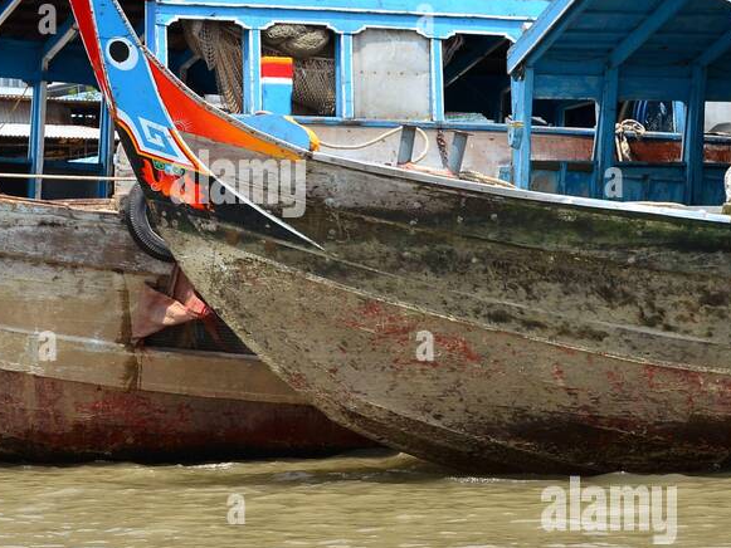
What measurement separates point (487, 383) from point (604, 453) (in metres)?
0.77

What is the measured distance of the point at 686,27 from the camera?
455 inches

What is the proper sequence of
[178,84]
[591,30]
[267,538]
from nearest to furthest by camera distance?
[267,538]
[178,84]
[591,30]

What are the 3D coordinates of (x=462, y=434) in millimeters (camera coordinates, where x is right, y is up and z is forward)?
(512, -853, 8880)

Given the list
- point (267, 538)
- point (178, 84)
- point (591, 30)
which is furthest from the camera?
point (591, 30)

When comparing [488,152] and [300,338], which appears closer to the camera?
[300,338]

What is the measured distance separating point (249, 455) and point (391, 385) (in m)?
2.10

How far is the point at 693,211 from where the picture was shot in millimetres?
8540

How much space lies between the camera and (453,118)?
39.6ft

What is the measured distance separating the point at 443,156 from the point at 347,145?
34.3 inches

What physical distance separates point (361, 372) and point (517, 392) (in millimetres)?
817

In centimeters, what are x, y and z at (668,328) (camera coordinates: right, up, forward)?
(155, -28, 862)

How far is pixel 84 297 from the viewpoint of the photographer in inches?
398

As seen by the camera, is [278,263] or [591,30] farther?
[591,30]

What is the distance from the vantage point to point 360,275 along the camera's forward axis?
28.1 feet

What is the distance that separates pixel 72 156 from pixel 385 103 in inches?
557

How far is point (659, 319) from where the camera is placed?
8.61 m

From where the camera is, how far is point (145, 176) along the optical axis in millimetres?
8980

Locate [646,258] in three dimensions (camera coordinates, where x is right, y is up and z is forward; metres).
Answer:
(1.42, 0.08, 8.54)

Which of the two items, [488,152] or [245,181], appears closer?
[245,181]

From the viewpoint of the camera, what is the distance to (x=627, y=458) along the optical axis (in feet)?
29.4

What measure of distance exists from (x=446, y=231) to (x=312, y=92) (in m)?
3.09

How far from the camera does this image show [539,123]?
45.0 ft
